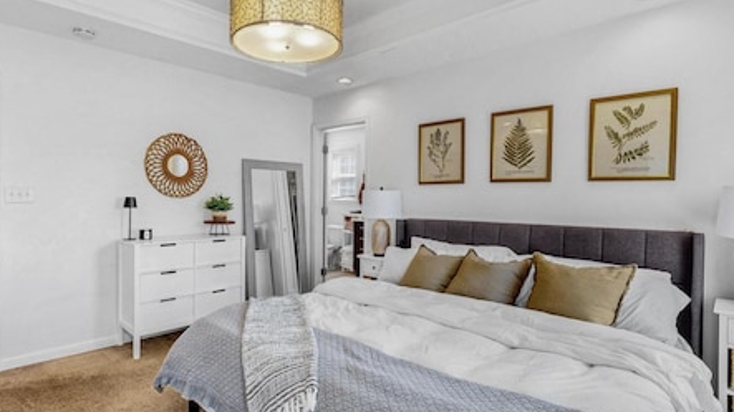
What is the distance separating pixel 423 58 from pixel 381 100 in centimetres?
77

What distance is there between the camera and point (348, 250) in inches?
244

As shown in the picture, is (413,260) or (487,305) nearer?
(487,305)

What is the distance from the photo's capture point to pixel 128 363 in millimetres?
3319

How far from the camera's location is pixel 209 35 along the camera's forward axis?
140 inches

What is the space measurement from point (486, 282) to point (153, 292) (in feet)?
8.38

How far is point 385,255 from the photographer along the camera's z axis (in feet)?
12.7

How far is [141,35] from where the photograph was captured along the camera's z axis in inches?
128

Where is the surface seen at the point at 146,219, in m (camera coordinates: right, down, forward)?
(-1.95, 0.12, 3.86)

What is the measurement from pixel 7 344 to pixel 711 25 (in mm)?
5080

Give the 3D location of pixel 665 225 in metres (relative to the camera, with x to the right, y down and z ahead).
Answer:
(1.86, 0.12, 3.00)

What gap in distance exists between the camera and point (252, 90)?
4.63 metres

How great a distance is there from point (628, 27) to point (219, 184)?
141 inches

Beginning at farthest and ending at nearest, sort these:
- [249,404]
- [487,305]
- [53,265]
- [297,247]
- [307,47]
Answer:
1. [297,247]
2. [53,265]
3. [487,305]
4. [307,47]
5. [249,404]

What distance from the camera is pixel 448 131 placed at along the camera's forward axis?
402 cm

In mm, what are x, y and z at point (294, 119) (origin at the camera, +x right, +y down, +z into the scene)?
(-841, -981, 5044)

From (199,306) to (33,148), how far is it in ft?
5.94

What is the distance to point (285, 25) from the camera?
205 cm

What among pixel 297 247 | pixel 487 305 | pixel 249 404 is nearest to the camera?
pixel 249 404

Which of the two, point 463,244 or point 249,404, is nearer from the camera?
point 249,404

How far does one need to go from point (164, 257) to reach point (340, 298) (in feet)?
5.44

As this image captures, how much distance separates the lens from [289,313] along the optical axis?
98.7 inches

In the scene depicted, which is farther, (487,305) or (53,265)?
(53,265)
